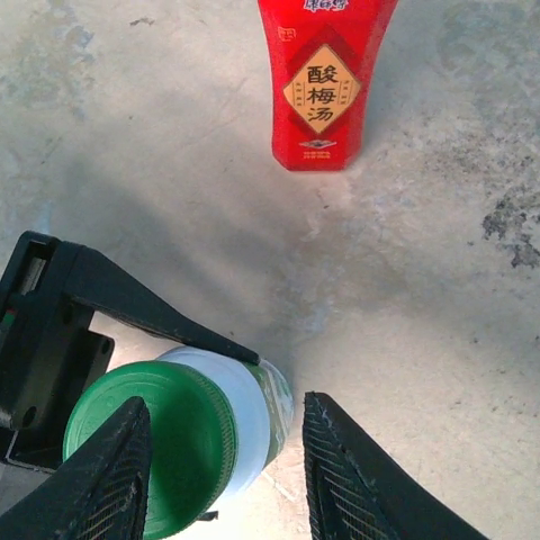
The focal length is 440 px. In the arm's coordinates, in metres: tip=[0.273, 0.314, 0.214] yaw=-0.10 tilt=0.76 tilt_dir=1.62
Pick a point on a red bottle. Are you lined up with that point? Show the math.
Red bottle: at (324, 79)
Going straight down, the gripper lands at: (235, 414)
Offset right in the image ≈ 0.036 m
Offset up in the image ≈ 0.157 m
Image right, in the arm's axes = (cos(yaw), sin(yaw)) = (cos(-0.10), sin(-0.10)) = (0.995, -0.100)
Image up, in the arm's axes = (-sin(yaw), cos(yaw)) = (0.100, 0.995)
Move = offset right × image right + offset up × image up = 0.036 × (0.995, -0.100) + 0.157 × (0.100, 0.995) = (0.052, 0.153) m
Goal = tip + move = (0.273, 0.314) + (0.052, 0.153) = (0.325, 0.467) m
Length of the move = √(0.052² + 0.153²) = 0.162 m
Lined up (within 0.02 m)? 0.162 ≥ 0.02, so no
